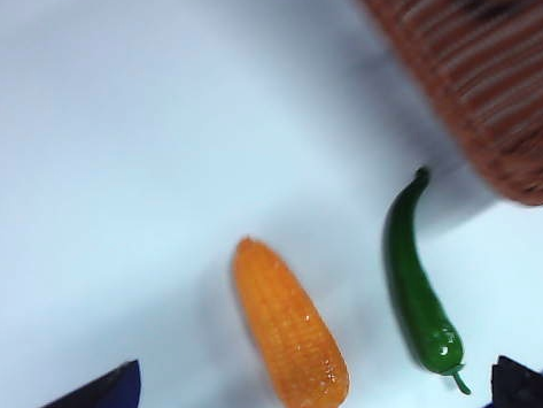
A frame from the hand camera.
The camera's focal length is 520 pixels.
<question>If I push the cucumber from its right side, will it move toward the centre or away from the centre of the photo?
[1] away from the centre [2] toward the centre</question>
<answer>[2]</answer>
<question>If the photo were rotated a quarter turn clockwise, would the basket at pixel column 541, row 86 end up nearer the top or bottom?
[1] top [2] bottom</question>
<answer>[2]</answer>
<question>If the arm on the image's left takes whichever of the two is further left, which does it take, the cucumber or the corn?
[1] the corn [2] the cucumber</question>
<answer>[1]</answer>
